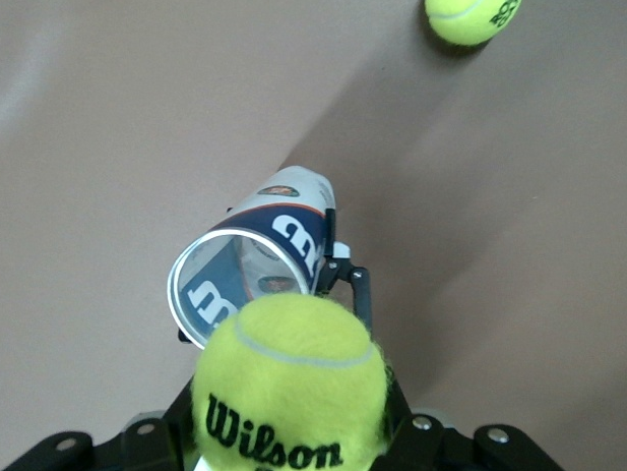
(1) If I'm looking through this camera, how far away is the Wilson tennis ball at (x=290, y=385) in cm? A rough figure will do.
Solution: 11 cm
(2) Next: point (x=405, y=179) or point (x=372, y=404), which is closer to the camera?
Solution: Point (x=372, y=404)
(3) What's the range from the camera to point (x=323, y=96) in cm? A rough figure will do.
Solution: 36 cm
(4) Estimate depth: point (x=58, y=438). (Unit: cm) A rough figure will do.
Solution: 10 cm
(5) Can you estimate how far point (x=462, y=36) is from the Wilson tennis ball at (x=290, y=385) in cm? A rough figure will do.
Solution: 28 cm
(6) Find the distance between point (x=462, y=36) and the camera. (Unit: cm) A rough figure will do.
Solution: 29 cm
(7) How far is point (x=306, y=56) from where the picture was taken in cm? A rough figure will do.
Solution: 35 cm
